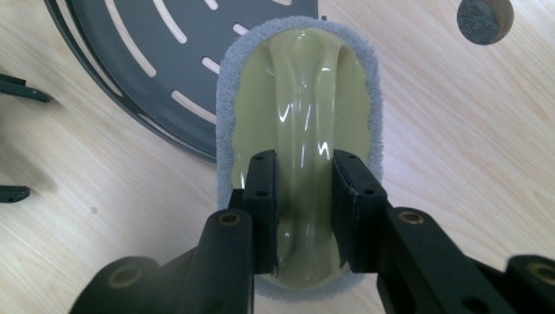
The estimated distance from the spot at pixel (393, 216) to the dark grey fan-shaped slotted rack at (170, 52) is 24.2 centimetres.
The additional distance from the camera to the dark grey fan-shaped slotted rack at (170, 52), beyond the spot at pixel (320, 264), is 15.2 centimetres.
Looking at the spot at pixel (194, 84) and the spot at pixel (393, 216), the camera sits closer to the spot at pixel (393, 216).
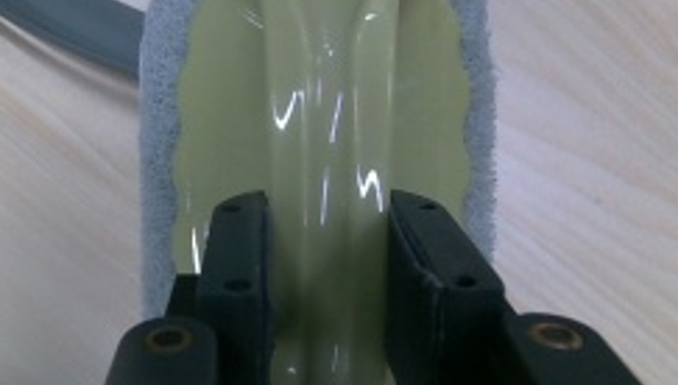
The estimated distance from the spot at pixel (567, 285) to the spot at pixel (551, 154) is 5.5 centimetres.
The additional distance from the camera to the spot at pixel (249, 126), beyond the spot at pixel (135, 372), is 5.4 centimetres.
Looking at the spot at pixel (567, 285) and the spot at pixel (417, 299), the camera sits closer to the spot at pixel (417, 299).
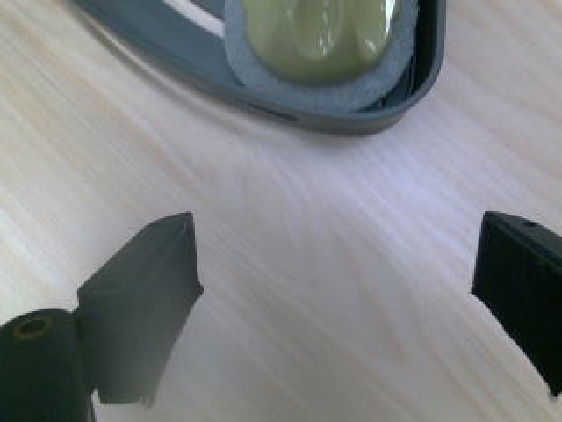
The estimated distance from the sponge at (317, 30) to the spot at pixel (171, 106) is 8.3 centimetres.
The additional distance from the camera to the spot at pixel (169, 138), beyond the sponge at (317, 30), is 4.9 centimetres.
